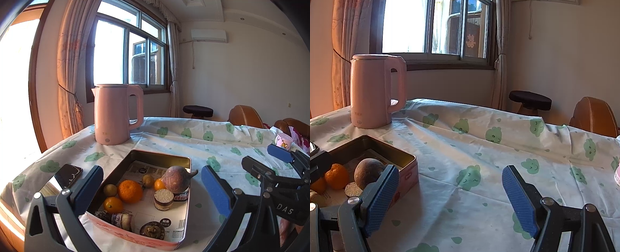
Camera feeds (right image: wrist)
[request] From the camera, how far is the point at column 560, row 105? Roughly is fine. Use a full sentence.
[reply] The camera is separated from the point at column 560, row 105 by 2.1 m.
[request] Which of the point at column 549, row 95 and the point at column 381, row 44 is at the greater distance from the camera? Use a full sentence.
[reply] Of the point at column 549, row 95 and the point at column 381, row 44, the camera is farther from the point at column 549, row 95.
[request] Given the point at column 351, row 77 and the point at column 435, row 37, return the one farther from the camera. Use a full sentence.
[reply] Seen from the camera, of the point at column 351, row 77 and the point at column 435, row 37 the further one is the point at column 435, row 37.
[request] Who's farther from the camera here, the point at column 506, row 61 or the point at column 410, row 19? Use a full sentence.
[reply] Of the point at column 506, row 61 and the point at column 410, row 19, the more remote from the camera is the point at column 506, row 61.
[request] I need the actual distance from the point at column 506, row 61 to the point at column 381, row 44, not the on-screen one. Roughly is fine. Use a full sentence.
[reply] The point at column 381, row 44 lies at a distance from the point at column 506, row 61 of about 1.8 m.
